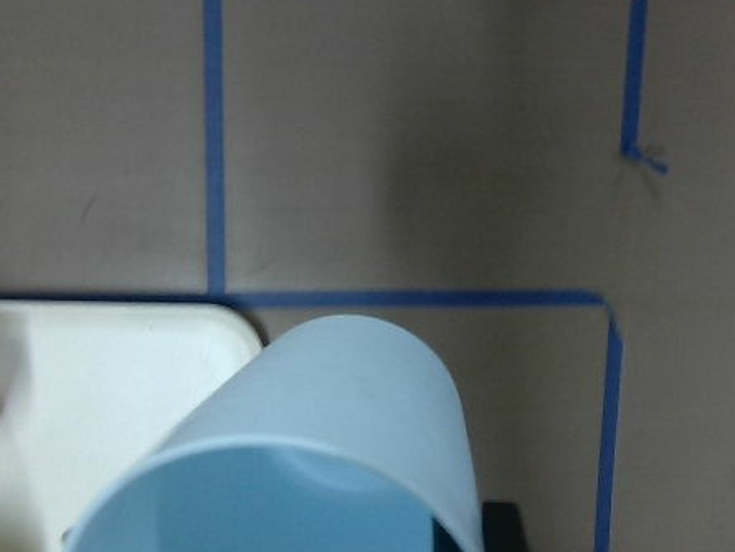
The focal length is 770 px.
point (x=585, y=524) z distance from camera - 481 mm
point (x=81, y=240) distance from point (x=552, y=20) - 293 mm
distance camera to point (x=724, y=218) - 451 mm
